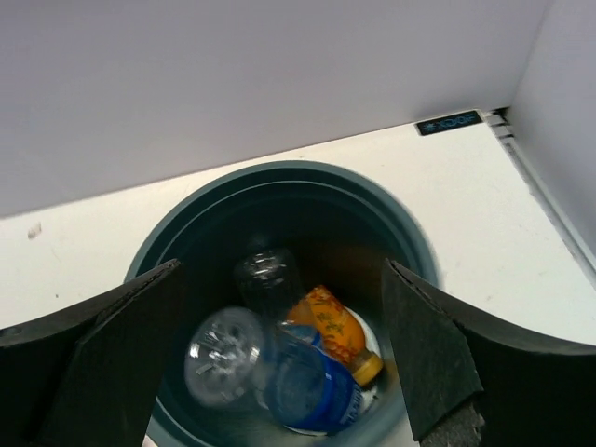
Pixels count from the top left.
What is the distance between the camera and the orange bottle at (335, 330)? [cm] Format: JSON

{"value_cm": 40.7}

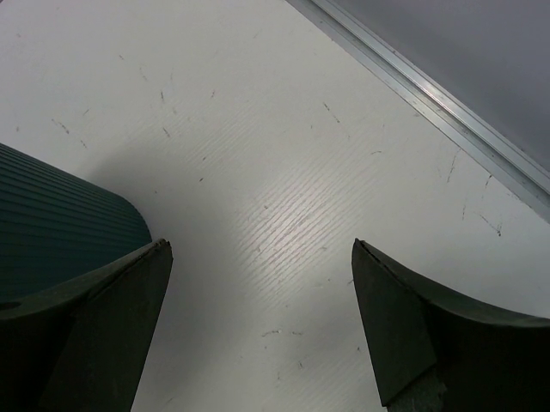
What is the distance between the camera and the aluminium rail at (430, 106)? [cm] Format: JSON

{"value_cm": 31.6}

